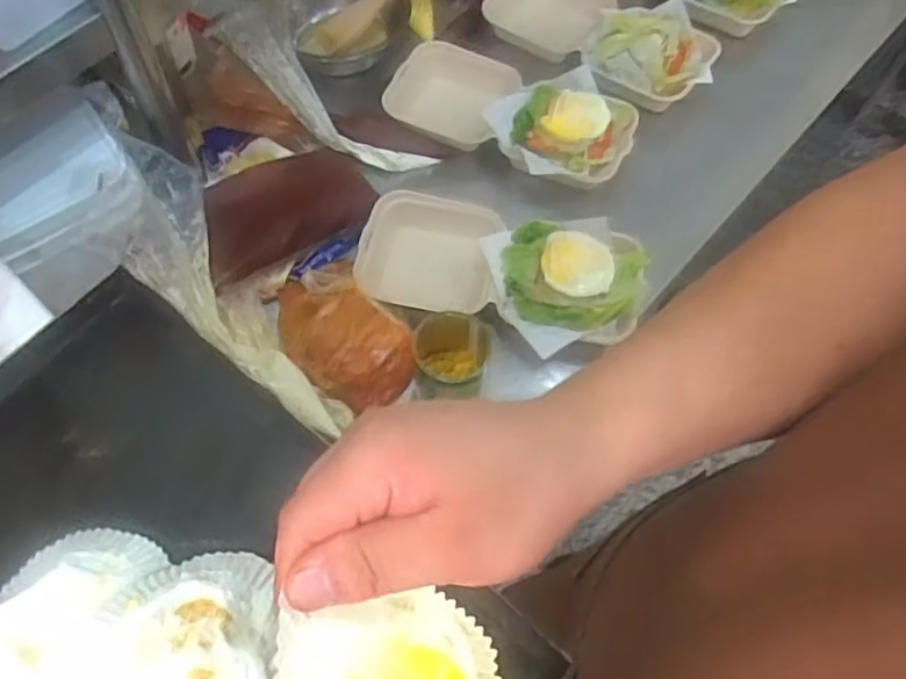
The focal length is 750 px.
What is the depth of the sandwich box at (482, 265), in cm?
82.0
